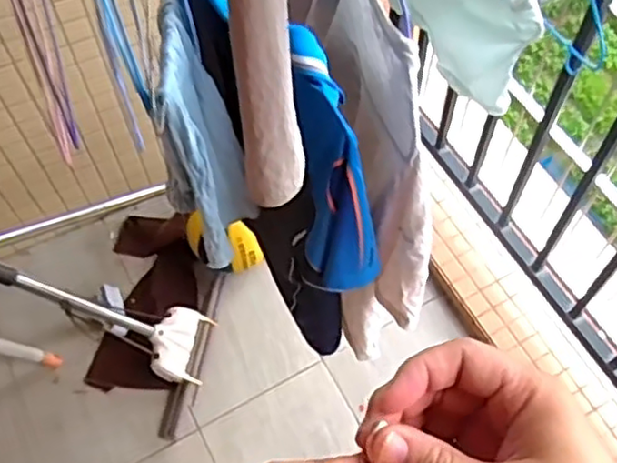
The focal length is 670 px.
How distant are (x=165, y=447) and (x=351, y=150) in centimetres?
107.5

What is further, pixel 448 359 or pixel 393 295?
pixel 393 295

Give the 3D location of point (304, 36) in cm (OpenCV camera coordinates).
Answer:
(-0.3, -17.1, 58.0)

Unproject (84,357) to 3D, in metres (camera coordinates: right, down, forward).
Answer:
(-0.503, 0.284, 1.567)

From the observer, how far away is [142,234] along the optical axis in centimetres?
173.1

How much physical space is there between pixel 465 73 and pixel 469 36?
4.1 cm

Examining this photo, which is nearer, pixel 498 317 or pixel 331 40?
pixel 331 40

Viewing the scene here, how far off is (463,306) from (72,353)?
911 mm

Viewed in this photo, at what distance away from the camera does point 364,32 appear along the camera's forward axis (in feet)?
2.25

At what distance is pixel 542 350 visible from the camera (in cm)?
150.8

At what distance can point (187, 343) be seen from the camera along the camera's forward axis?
1.50m

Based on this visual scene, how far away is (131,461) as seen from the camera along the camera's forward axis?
146.4 cm

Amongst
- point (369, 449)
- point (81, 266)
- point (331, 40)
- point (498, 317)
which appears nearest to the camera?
point (369, 449)

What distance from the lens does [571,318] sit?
1.41m

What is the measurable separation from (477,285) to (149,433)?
0.82 meters

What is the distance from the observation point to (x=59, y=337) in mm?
1564

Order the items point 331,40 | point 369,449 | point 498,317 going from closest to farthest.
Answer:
point 369,449 → point 331,40 → point 498,317

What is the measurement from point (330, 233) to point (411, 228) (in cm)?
8.8

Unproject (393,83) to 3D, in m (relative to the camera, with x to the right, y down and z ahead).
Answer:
(0.083, -0.143, 0.634)

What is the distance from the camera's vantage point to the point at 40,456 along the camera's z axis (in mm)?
1482

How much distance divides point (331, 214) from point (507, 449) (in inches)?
16.56

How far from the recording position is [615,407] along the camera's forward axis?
144.8 centimetres
